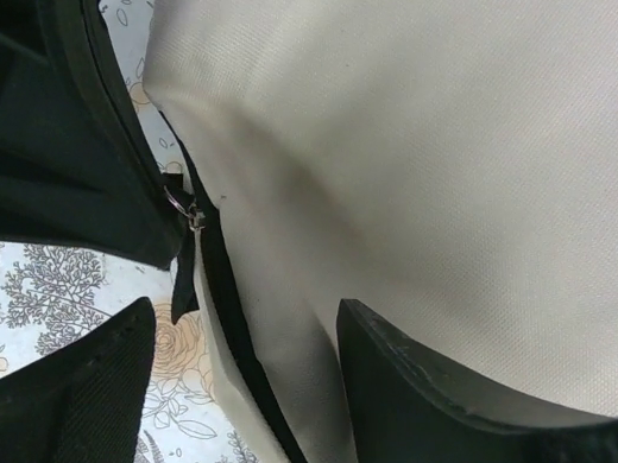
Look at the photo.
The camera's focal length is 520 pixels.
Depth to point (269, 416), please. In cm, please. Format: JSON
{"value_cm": 13.5}
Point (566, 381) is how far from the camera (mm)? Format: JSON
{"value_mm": 205}
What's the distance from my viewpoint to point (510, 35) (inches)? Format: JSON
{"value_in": 7.6}
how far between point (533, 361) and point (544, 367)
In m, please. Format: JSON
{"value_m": 0.005}
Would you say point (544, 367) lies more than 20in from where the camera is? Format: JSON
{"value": false}
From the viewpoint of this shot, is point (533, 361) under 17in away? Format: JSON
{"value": true}
